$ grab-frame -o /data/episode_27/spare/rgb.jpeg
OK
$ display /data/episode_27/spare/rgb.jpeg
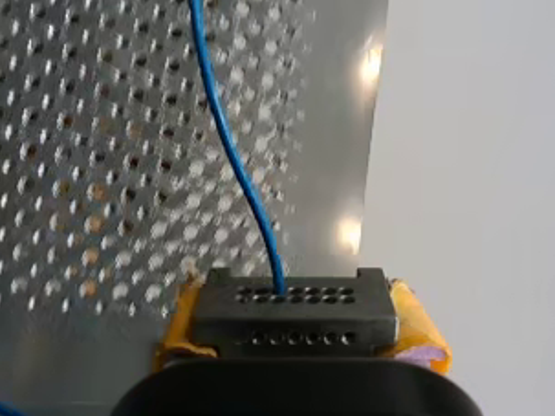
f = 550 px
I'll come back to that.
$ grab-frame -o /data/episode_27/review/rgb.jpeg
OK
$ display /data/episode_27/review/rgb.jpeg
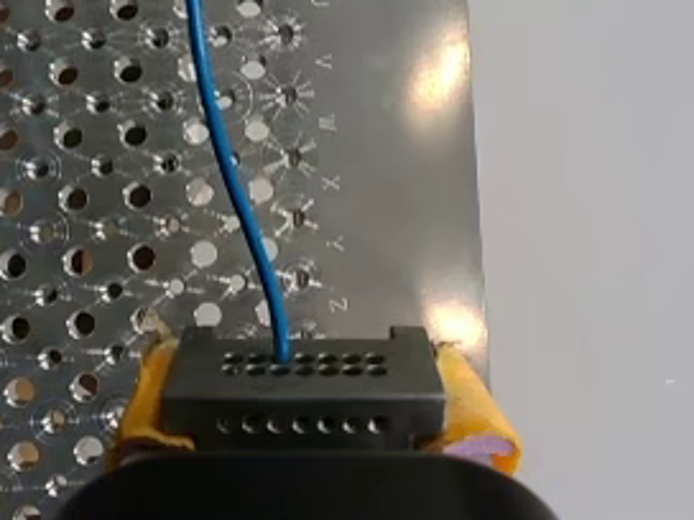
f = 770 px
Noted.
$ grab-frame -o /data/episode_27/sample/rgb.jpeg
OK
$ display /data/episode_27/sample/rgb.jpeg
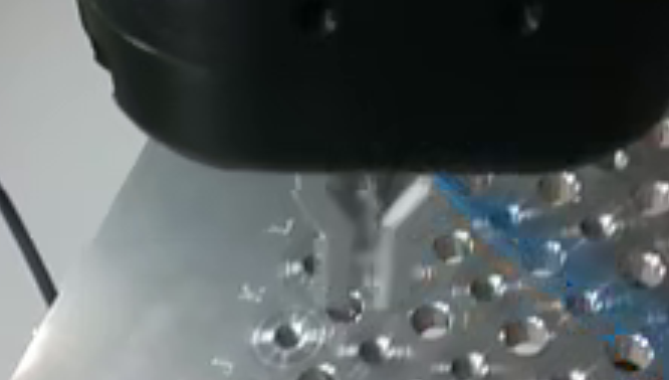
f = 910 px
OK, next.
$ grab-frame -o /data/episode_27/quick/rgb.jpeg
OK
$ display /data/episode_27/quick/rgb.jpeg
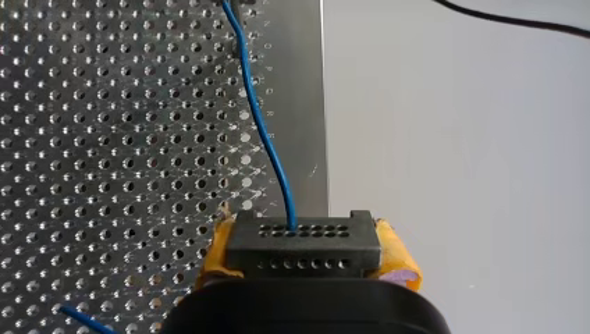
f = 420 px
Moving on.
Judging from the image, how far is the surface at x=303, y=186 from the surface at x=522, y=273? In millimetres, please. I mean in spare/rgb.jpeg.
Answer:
175
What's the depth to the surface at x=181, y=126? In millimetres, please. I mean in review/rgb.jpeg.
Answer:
246
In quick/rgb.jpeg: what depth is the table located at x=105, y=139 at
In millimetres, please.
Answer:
363
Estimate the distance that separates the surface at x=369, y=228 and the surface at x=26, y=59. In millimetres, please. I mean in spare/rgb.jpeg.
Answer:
238
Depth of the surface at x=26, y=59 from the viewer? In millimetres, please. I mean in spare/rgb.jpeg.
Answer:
335
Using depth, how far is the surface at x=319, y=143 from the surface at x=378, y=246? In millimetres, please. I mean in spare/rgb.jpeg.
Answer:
81
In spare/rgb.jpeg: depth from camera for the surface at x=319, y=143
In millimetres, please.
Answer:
362
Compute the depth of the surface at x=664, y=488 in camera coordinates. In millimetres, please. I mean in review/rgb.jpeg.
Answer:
278
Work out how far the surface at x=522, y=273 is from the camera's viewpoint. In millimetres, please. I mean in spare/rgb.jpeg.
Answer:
395
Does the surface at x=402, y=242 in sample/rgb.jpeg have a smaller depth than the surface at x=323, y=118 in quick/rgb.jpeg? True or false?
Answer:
true
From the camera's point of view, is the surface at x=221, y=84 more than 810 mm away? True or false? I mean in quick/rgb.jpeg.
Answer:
false
